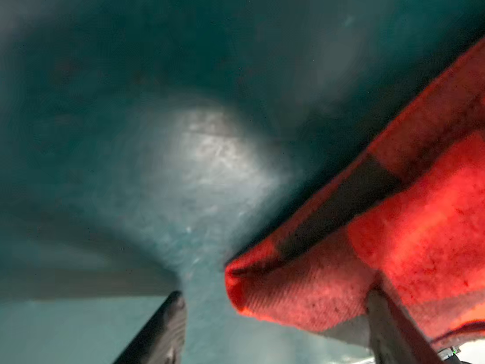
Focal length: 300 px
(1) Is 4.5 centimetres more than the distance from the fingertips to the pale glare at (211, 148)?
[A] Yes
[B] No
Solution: [B]
